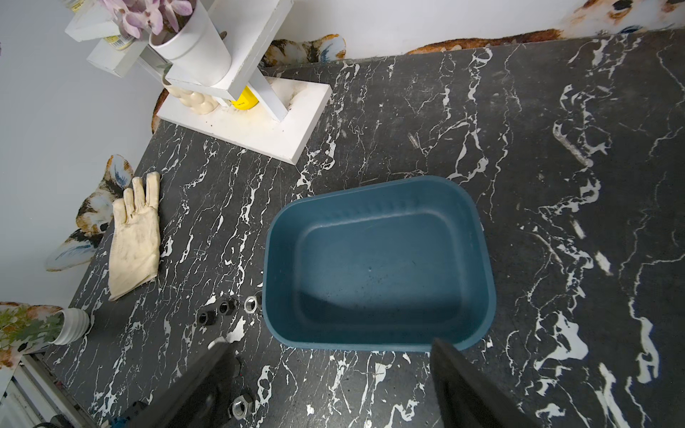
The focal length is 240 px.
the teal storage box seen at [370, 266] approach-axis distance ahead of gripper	19.5 cm
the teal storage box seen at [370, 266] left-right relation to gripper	Right
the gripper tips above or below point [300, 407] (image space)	Above
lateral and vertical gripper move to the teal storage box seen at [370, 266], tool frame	Right: 4.8 cm and down: 10.9 cm
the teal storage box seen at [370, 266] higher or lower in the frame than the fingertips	Higher
